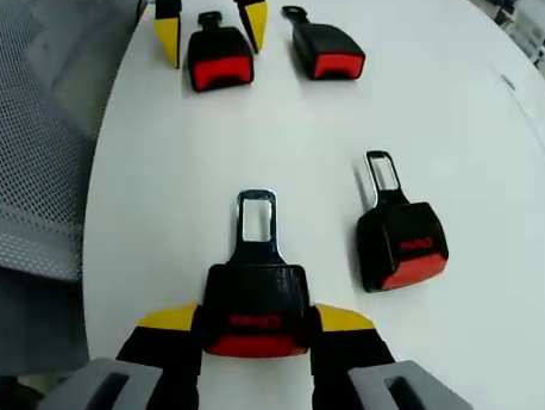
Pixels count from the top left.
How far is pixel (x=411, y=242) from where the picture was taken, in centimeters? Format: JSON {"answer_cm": 12.2}
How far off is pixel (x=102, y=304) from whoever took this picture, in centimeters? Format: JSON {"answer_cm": 12.5}
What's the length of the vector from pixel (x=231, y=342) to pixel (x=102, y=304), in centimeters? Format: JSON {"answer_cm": 9.1}
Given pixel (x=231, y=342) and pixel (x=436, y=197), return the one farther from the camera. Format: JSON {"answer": "pixel (x=436, y=197)"}
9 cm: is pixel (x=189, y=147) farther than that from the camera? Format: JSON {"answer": true}
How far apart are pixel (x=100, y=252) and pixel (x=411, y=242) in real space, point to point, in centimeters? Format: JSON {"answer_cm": 18.9}
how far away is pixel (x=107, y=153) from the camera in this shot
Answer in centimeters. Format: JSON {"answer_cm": 16.4}
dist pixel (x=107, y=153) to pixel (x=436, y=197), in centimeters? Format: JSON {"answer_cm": 26.2}
